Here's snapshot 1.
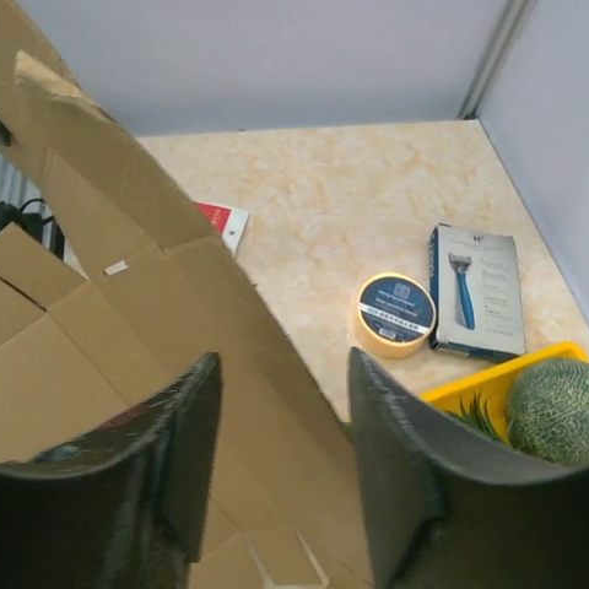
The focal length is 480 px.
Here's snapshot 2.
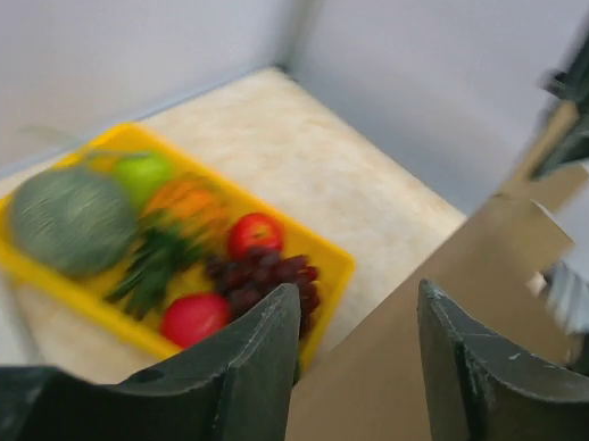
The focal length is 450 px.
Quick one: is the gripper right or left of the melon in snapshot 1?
left
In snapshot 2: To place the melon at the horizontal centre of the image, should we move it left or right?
right
